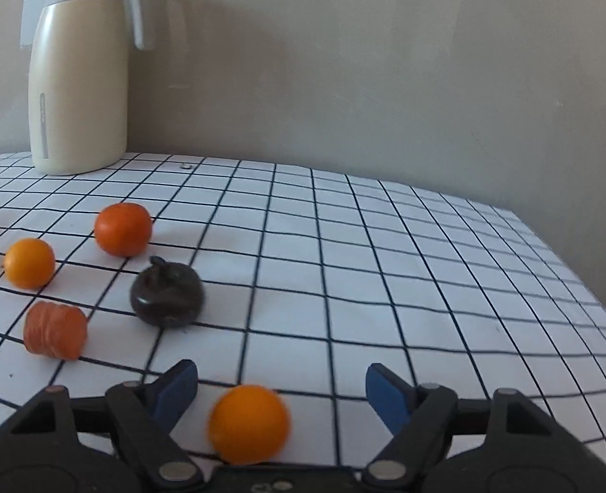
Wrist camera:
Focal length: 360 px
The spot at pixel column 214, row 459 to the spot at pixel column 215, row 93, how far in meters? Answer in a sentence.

The spot at pixel column 215, row 93 lies at a distance from the spot at pixel column 214, row 459 of about 0.447 m.

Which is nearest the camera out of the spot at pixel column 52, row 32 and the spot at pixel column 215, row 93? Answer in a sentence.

Looking at the spot at pixel column 52, row 32 and the spot at pixel column 215, row 93, what sits nearer the lens is the spot at pixel column 52, row 32.

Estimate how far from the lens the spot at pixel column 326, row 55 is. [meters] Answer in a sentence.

The camera is separated from the spot at pixel column 326, row 55 by 0.427 m.

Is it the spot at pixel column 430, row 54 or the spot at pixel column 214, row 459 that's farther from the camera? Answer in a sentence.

In terms of distance to the camera, between the spot at pixel column 430, row 54 and the spot at pixel column 214, row 459 the larger belongs to the spot at pixel column 430, row 54.

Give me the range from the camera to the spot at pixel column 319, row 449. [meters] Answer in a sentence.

The spot at pixel column 319, row 449 has a depth from the camera of 0.138 m.

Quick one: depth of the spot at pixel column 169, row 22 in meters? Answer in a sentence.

Along the camera's viewing axis, the spot at pixel column 169, row 22 is 0.393 m out.

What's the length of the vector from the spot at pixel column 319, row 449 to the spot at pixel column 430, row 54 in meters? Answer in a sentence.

Measured point to point, the spot at pixel column 319, row 449 and the spot at pixel column 430, row 54 are 0.487 m apart.

